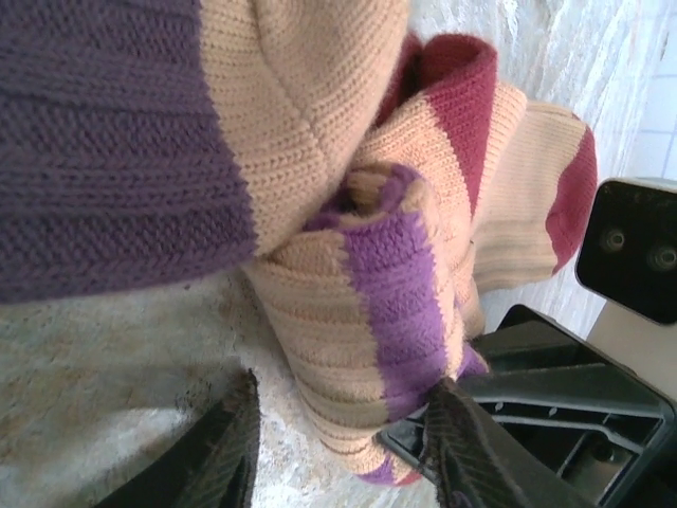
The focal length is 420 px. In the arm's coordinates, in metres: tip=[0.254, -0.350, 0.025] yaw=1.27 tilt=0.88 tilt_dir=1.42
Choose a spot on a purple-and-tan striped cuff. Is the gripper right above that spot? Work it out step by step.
Purple-and-tan striped cuff: at (391, 287)
Going straight down, the gripper lands at: (343, 398)
Error right in the image ≈ -0.003 m
Error up in the image ≈ 0.034 m
Image right, in the arm's axes = (cos(yaw), sin(yaw)) = (cos(1.27), sin(1.27)) = (0.296, 0.955)
Image up, in the arm's axes = (-sin(yaw), cos(yaw)) = (-0.955, 0.296)
Move = error right * image right + error up * image up = -0.003 * (0.296, 0.955) + 0.034 * (-0.955, 0.296) = (-0.033, 0.007) m
Target = tip + move = (0.254, -0.350) + (-0.033, 0.007) = (0.221, -0.343) m
Distance to move = sqrt((-0.033)^2 + 0.007^2) = 0.034 m
Lined up (within 0.02 m)? 0.034 >= 0.02, so no
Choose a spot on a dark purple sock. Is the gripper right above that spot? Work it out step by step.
Dark purple sock: at (96, 139)
Going straight down, the gripper lands at: (343, 398)
Error right in the image ≈ -0.039 m
Error up in the image ≈ 0.060 m
Image right, in the arm's axes = (cos(yaw), sin(yaw)) = (cos(1.27), sin(1.27)) = (0.296, 0.955)
Image up, in the arm's axes = (-sin(yaw), cos(yaw)) = (-0.955, 0.296)
Move = error right * image right + error up * image up = -0.039 * (0.296, 0.955) + 0.060 * (-0.955, 0.296) = (-0.069, -0.019) m
Target = tip + move = (0.254, -0.350) + (-0.069, -0.019) = (0.185, -0.369) m
Distance to move = sqrt((-0.069)^2 + (-0.019)^2) = 0.072 m
Lined up (within 0.02 m)? 0.072 >= 0.02, so no
